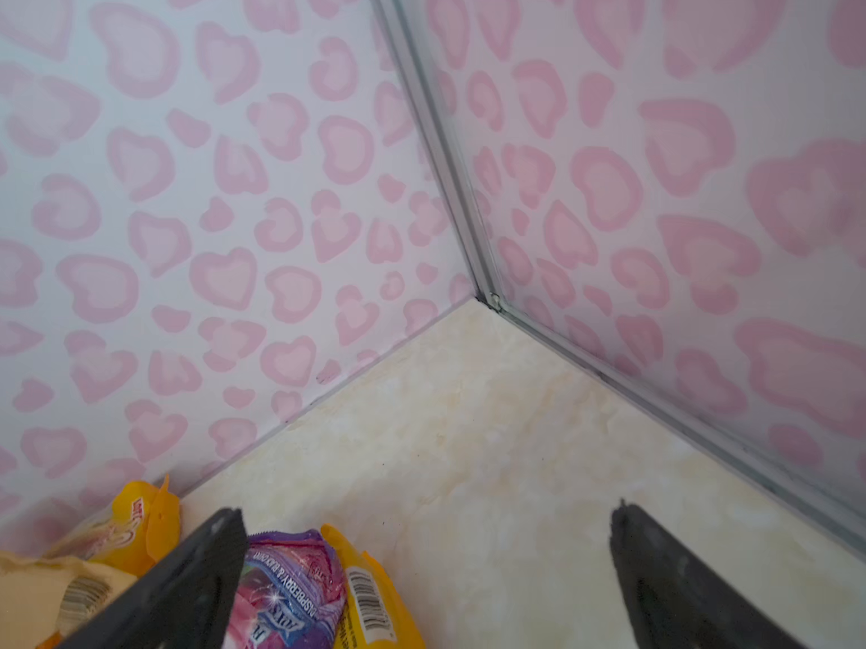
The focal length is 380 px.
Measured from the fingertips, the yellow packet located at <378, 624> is 17.5 cm away.
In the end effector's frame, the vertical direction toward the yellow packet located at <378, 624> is down.
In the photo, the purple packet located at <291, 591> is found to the left of the gripper.
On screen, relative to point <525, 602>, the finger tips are higher.
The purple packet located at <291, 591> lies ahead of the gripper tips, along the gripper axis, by 7.6 cm.
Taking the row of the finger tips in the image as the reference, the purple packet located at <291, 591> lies below it.
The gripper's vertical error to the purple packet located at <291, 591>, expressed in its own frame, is 16.1 cm down.
